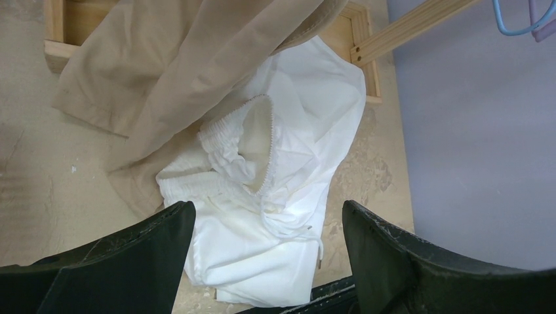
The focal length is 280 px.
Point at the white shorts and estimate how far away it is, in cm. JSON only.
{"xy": [275, 196], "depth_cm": 42.9}
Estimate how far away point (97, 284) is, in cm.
6.9
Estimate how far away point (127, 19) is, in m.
0.335
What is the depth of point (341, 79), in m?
0.536
